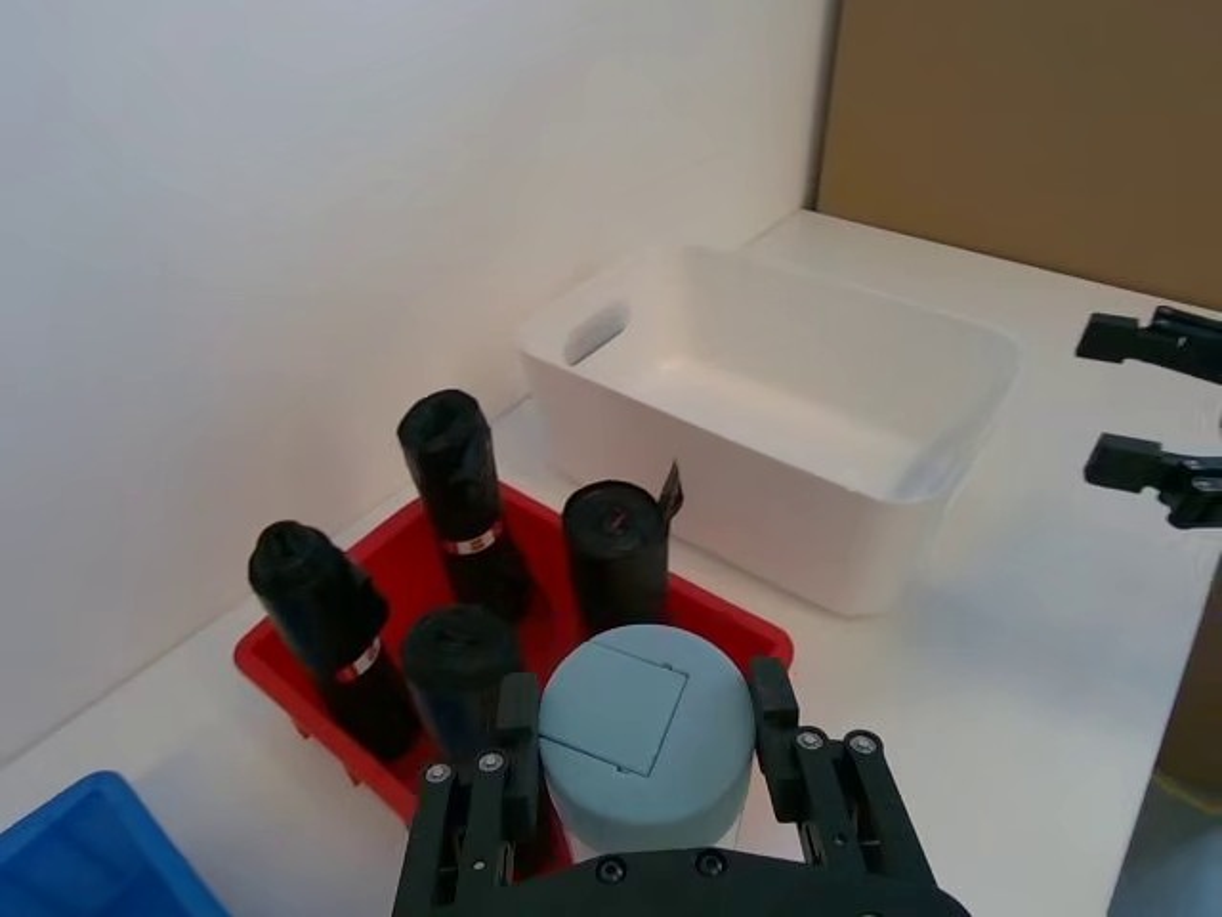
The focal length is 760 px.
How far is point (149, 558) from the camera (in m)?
0.436
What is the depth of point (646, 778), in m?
0.160
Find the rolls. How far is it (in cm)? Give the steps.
Location: (449, 470)
Endpoints: (431, 525), (501, 501)
Span in pixels = √((501 - 431)² + (525 - 501)²) = 74 px
Physical span ≈ 3.8 cm
Distance = focal length · physical span / span in pixels = 760 · 3.8 / 74 = 39.0 cm
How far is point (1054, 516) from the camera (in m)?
0.518
